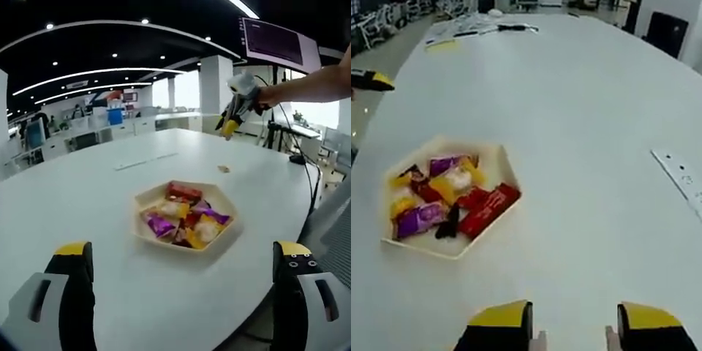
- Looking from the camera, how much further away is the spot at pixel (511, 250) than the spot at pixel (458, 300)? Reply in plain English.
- The difference in camera distance, the spot at pixel (511, 250) minus the spot at pixel (458, 300), is 4.3 cm.
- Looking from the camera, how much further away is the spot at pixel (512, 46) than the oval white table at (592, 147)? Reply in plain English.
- The difference in camera distance, the spot at pixel (512, 46) minus the oval white table at (592, 147), is 44.1 cm.
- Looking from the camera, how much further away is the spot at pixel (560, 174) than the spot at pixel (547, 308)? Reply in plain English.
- The difference in camera distance, the spot at pixel (560, 174) minus the spot at pixel (547, 308), is 14.1 cm.
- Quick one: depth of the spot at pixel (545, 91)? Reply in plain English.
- The spot at pixel (545, 91) has a depth from the camera of 57.6 cm.
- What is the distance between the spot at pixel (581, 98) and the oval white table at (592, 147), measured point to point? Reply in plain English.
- A straight line from the spot at pixel (581, 98) to the oval white table at (592, 147) would be 18.7 cm long.
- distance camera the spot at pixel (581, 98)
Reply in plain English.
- The camera is separated from the spot at pixel (581, 98) by 55.4 cm.
